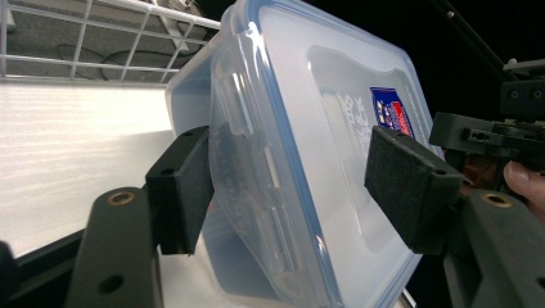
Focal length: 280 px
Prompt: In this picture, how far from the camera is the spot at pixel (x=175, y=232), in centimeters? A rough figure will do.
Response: 8 centimeters

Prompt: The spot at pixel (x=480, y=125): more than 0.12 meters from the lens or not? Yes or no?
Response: Yes

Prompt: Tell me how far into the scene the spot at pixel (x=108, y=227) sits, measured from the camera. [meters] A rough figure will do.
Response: 0.06 meters

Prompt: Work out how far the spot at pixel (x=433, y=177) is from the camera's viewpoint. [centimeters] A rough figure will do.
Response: 8 centimeters

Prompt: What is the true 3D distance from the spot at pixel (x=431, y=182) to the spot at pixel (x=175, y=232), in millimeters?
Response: 76 millimeters

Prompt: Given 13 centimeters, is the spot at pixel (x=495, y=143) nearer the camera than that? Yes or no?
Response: No

